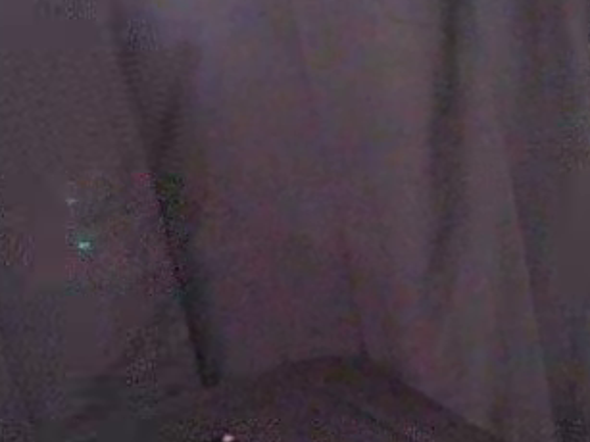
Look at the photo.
Q1. closer to camera: the surface at <360, 156> or the surface at <335, 435>?
A1. The surface at <335, 435> is in front.

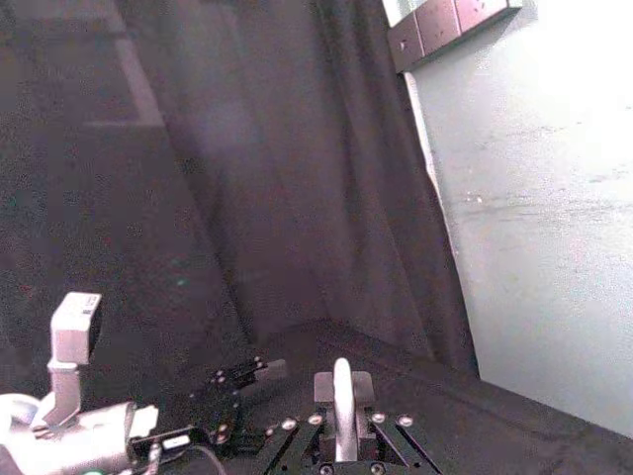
Q2. closer to camera: the surface at <259, 103> or the surface at <197, 427>?
A2. The surface at <197, 427> is in front.

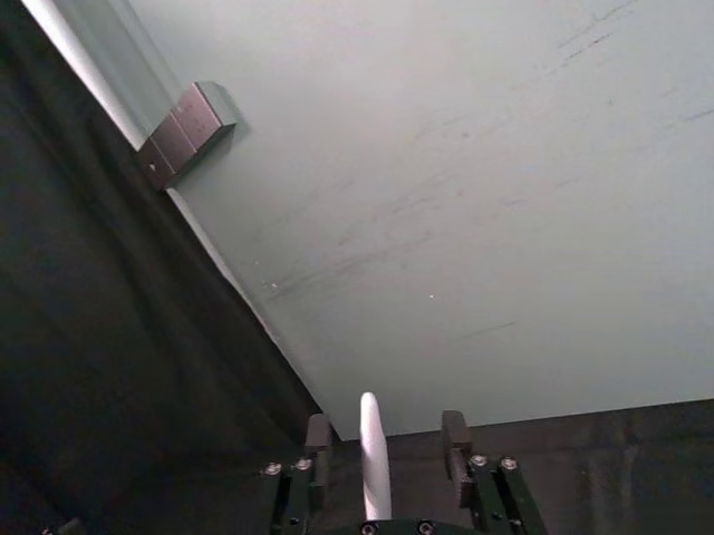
Q3. closer to camera: the surface at <655, 204> or the surface at <165, 292>?
A3. The surface at <655, 204> is in front.

